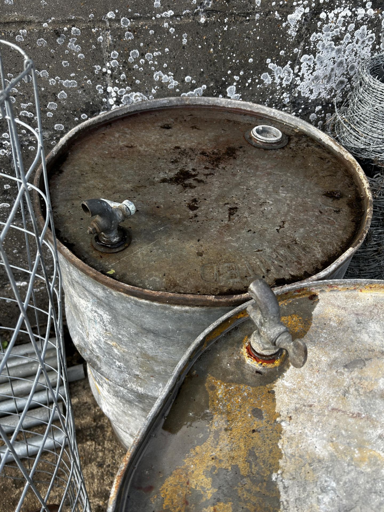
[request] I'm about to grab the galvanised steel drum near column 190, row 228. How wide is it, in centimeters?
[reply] 60.0 centimeters
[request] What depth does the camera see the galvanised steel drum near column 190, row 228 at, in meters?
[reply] 1.065 meters
